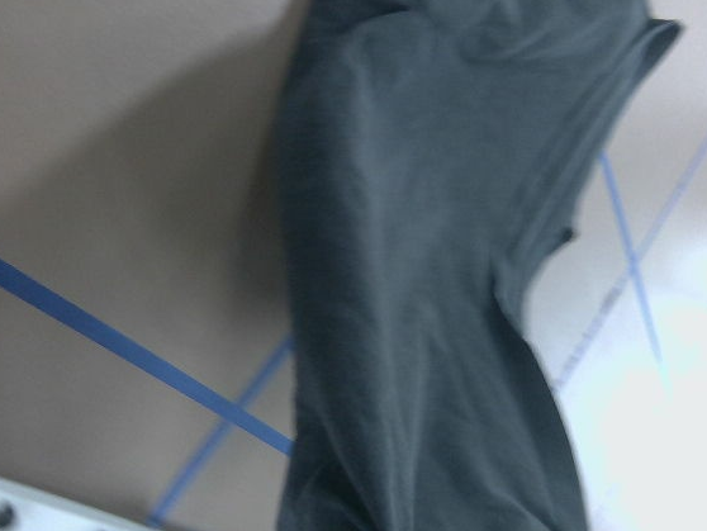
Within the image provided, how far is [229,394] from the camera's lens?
0.325m

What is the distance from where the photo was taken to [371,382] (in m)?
0.183

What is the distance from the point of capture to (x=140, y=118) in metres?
0.235

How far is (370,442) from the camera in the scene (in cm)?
17.3

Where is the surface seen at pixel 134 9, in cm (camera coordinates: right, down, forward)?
(-8.2, -9.7, 22.1)

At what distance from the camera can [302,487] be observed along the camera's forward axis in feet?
0.591

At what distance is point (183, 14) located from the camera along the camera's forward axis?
0.764 feet

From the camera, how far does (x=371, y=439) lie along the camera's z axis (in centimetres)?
17.4

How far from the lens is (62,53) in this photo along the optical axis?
0.210 m

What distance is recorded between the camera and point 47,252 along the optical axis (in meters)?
0.233
